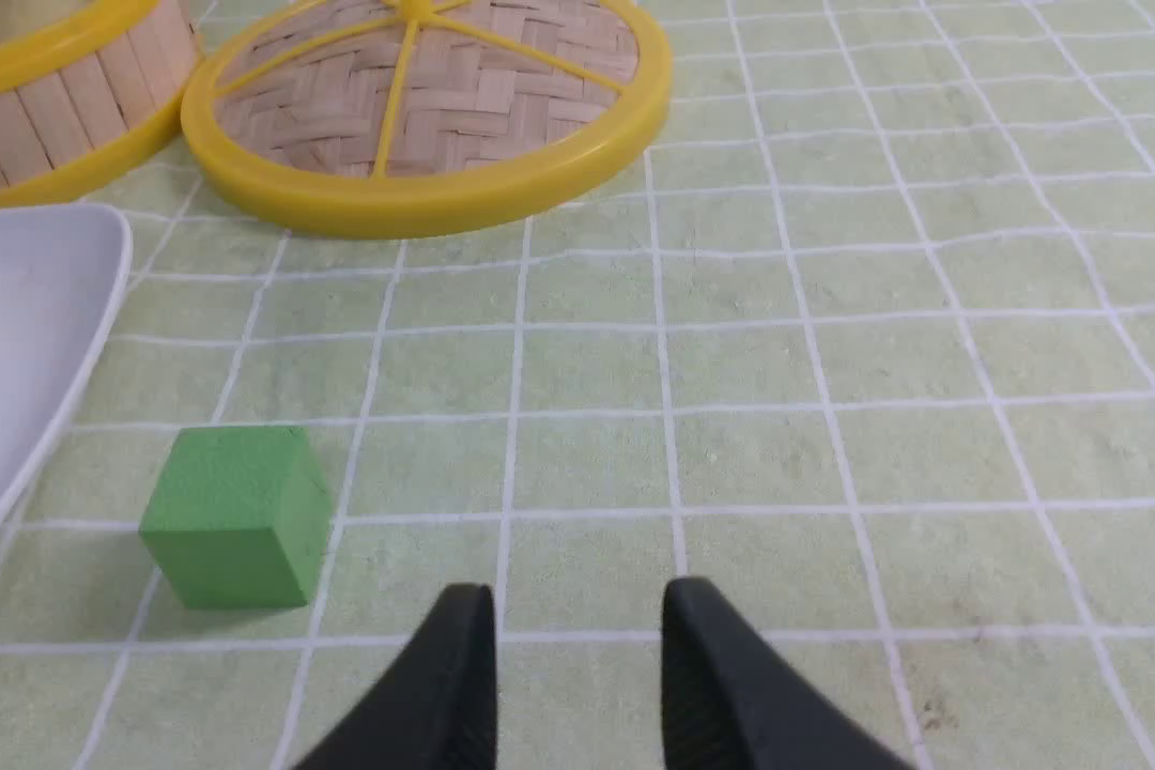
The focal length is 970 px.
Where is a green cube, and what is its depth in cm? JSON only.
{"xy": [237, 520], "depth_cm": 24.0}
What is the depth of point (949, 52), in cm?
46.2
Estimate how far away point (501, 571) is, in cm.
26.5
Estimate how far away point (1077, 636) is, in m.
0.24
